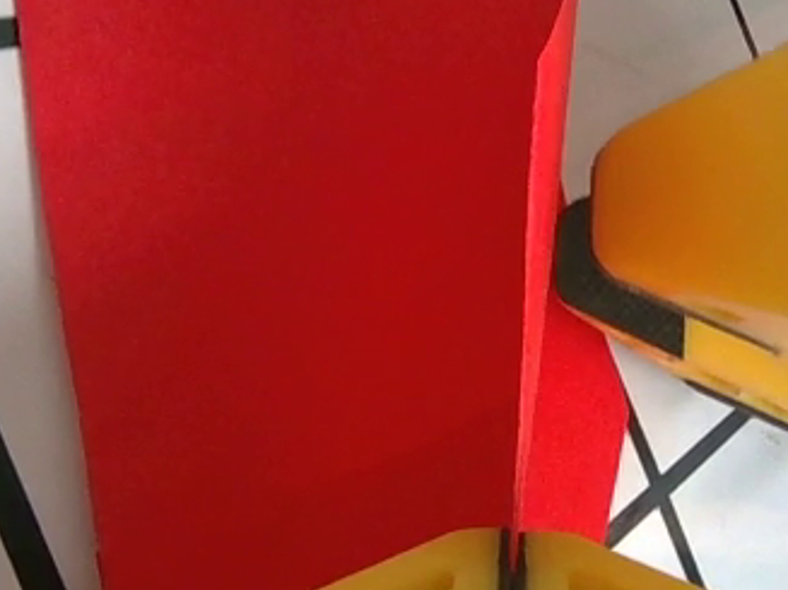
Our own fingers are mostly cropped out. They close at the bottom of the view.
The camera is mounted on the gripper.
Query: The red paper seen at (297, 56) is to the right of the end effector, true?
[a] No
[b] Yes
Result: [a]
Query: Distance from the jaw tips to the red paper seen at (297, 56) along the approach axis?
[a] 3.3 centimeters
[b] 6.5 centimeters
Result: [b]
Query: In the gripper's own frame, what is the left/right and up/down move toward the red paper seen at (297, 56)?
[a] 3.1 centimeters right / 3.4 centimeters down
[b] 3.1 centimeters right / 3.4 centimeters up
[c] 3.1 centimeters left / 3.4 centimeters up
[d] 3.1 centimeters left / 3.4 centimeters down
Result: [c]
